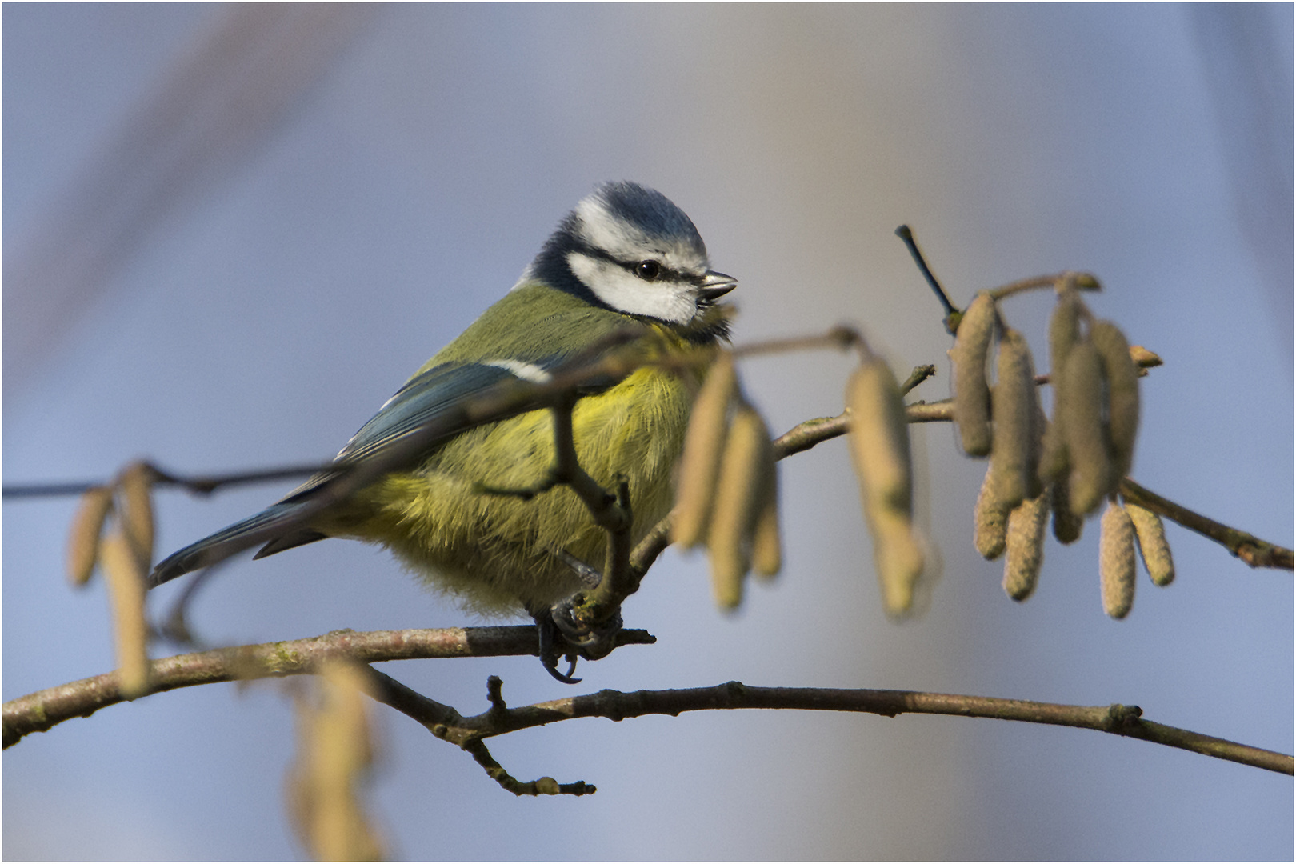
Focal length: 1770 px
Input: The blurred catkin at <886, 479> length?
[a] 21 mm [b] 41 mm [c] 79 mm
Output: [b]
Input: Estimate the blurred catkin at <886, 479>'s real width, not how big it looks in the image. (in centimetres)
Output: 0.8 cm.
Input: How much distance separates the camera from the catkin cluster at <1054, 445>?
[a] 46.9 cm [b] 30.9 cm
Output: [b]
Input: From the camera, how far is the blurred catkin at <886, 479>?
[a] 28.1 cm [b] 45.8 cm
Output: [a]
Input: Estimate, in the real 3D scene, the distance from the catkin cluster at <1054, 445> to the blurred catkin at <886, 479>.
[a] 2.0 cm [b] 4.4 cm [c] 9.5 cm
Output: [b]
